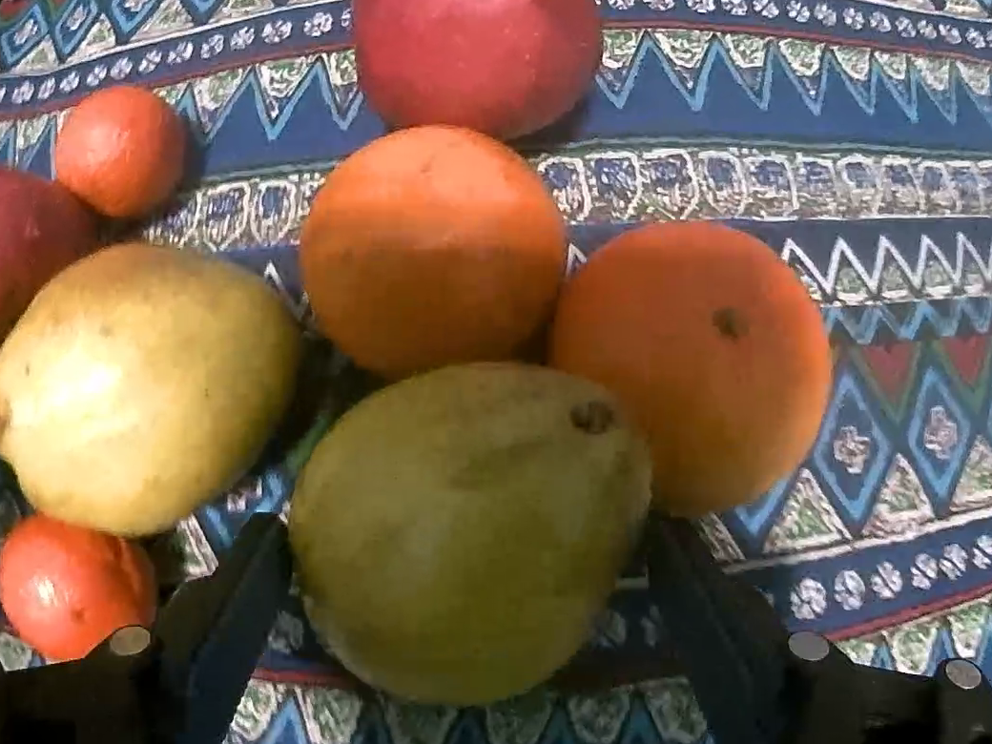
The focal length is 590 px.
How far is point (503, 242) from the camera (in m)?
0.116
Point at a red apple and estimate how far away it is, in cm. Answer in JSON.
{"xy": [474, 13], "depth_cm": 11.6}
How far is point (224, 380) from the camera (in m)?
0.117
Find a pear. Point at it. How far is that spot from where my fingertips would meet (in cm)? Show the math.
Where the fingertips would meet: at (473, 537), depth ≈ 12.9 cm
Pear: at (469, 513), depth ≈ 8.3 cm
Ahead = object depth - fingertip depth = 8.3 - 12.9 = -4.6 cm
Right of the fingertips ≈ -0.1 cm
Down from the fingertips ≈ -1.7 cm
Distance = √(ahead² + right² + down²) = √((-4.6)² + (-0.1)² + (-1.7)²) = 4.9 cm
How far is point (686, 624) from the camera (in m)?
0.084
